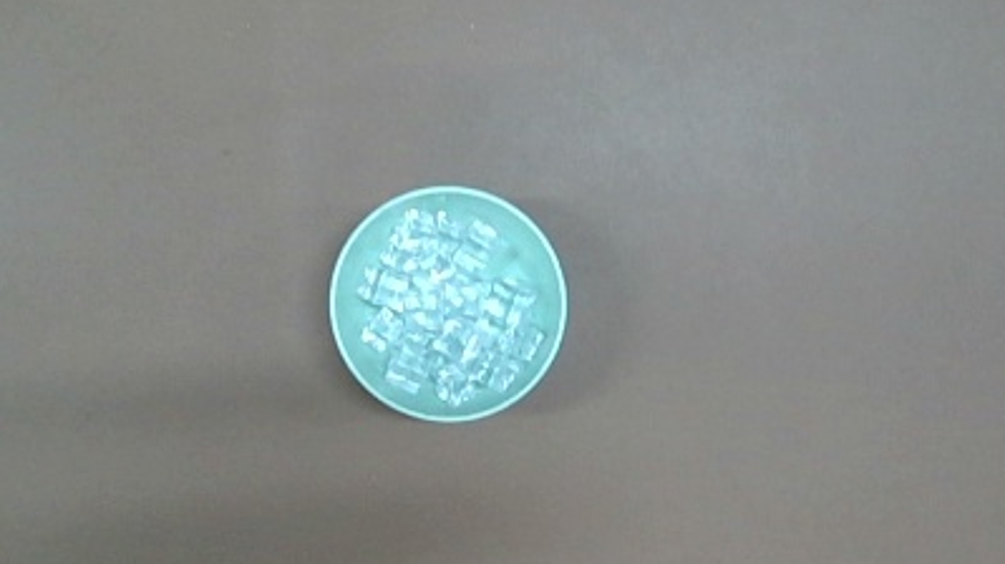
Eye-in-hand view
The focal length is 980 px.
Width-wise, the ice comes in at 8 centimetres.
